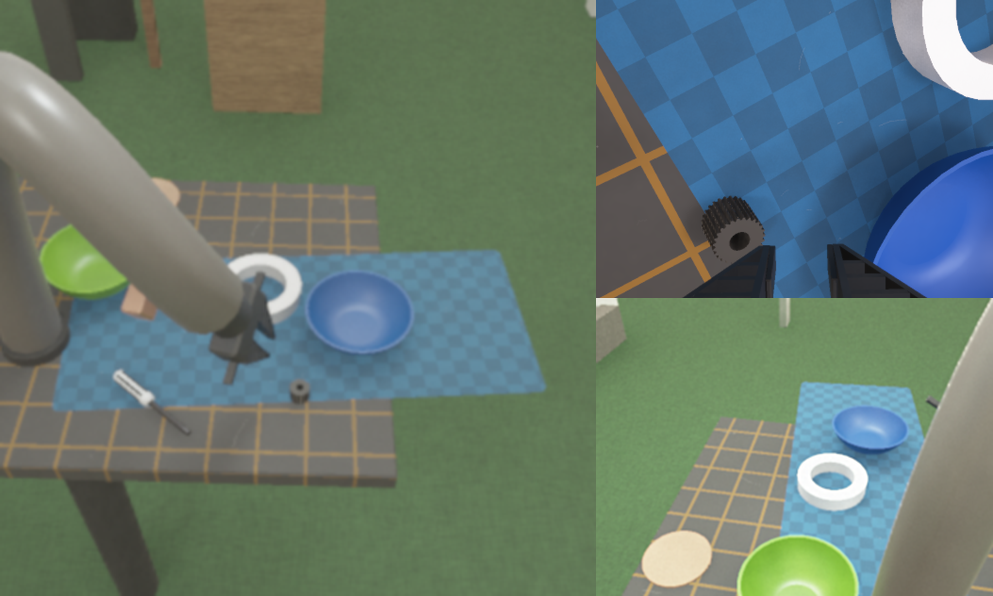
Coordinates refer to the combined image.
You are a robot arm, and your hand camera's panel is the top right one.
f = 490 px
Which one is more in the foreground, pixel x=948, y=171 or the bowl @ x=972, y=230?
Answer: Pixel x=948, y=171
Q: distance between the gear @ x=730, y=223 and the bowl @ x=972, y=230?
Answer: Around 7.1 inches
Any idea how far pixel x=673, y=107 is from pixel x=692, y=45?
Answer: Around 1.1 inches
